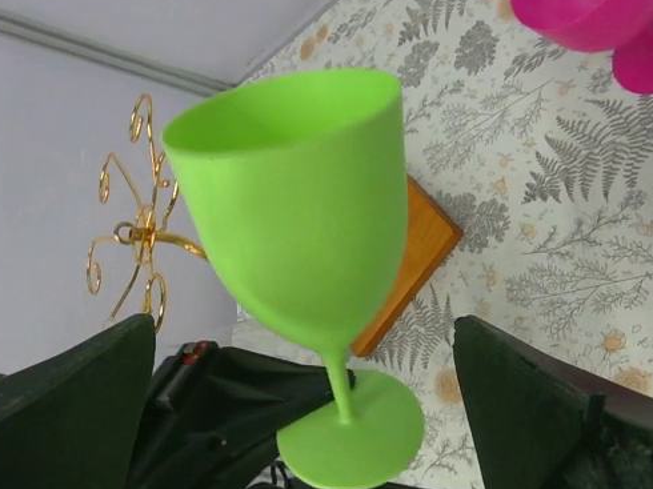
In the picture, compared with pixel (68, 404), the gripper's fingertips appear higher.
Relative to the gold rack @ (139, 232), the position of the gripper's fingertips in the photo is lower.
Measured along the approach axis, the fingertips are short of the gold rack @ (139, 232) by 25.0 cm.
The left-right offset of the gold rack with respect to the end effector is 15.4 cm to the left.
